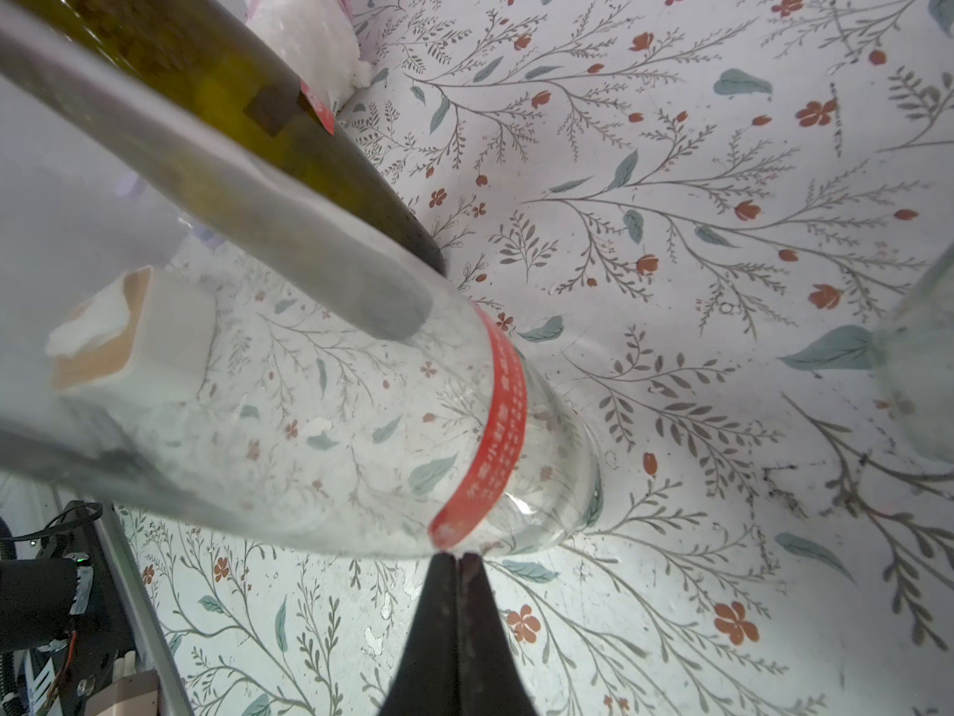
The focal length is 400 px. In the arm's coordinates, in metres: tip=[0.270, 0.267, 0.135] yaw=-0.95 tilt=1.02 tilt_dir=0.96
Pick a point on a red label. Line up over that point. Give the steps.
Red label: at (320, 108)
Where the gripper would land: (579, 574)
Gap right in the image ≈ -0.067 m
Gap up in the image ≈ 0.186 m
Image right, in the arm's axes = (cos(yaw), sin(yaw)) = (cos(-0.95), sin(-0.95)) = (0.582, -0.813)
Image up, in the arm's axes = (-sin(yaw), cos(yaw)) = (0.813, 0.582)
Move = gap right × image right + gap up × image up = -0.067 × (0.582, -0.813) + 0.186 × (0.813, 0.582) = (0.112, 0.163) m
Goal = tip + move = (0.270, 0.267) + (0.112, 0.163) = (0.382, 0.430) m
Distance to move = √(0.112² + 0.163²) = 0.198 m
Lined up already (within 0.02 m)? 0.198 ≥ 0.02, so no
